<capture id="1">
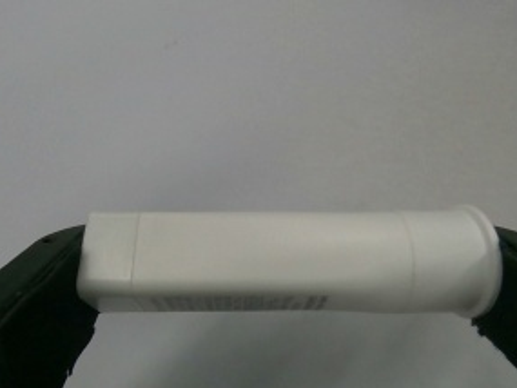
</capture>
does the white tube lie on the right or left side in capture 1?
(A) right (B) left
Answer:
(B) left
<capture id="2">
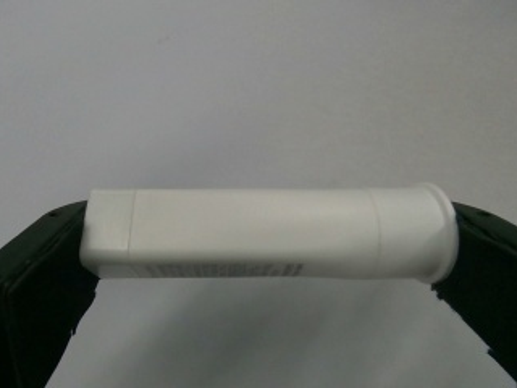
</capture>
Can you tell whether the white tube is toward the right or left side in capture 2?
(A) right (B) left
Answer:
(B) left
